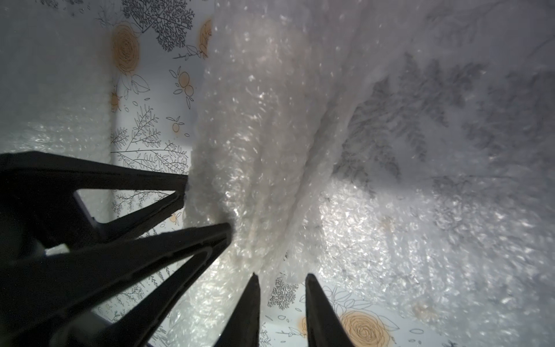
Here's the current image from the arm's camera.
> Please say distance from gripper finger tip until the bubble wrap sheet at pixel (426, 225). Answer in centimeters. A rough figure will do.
10
